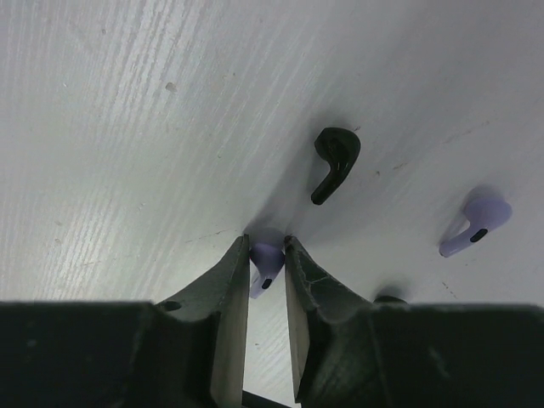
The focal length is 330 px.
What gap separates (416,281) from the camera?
0.159 meters

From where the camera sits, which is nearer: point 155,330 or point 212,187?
point 155,330

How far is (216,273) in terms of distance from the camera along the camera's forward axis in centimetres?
10.0

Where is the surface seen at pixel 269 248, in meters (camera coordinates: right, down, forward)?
(-0.001, 0.019, 0.147)

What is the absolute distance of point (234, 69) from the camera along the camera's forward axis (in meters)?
0.114

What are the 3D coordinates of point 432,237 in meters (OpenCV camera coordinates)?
(0.071, 0.014, 0.147)

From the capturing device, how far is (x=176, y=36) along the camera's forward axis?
110 millimetres

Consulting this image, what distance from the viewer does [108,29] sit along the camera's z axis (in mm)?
109

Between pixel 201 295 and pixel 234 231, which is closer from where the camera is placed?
pixel 201 295

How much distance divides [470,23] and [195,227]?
12.6cm

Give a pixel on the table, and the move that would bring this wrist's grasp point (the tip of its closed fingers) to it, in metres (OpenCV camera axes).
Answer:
(127, 127), offset (-0.053, -0.046, -0.024)

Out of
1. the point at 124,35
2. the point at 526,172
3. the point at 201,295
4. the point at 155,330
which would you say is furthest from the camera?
the point at 526,172

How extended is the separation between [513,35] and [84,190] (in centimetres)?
16.9

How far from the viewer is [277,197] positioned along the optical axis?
5.47 inches

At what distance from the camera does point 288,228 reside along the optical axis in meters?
0.146

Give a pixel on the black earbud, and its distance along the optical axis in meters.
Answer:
(334,161), 0.120 meters

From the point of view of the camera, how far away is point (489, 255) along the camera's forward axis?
15.0cm

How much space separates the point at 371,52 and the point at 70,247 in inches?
6.07

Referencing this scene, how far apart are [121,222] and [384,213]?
0.378 feet
